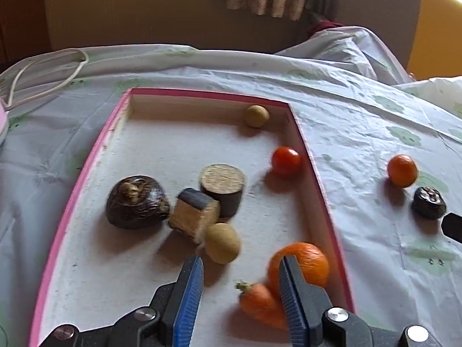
Q: If they were matching objects, which would take up more pixels in this wrist-camera shot, the tomato at (286,161) or the carrot?
(a) the carrot
(b) the tomato
A: a
Q: If the tomato at (286,161) were picked up and set down right beside the carrot, would it have moved mostly toward the camera or away from the camera?
(a) away from the camera
(b) toward the camera
A: b
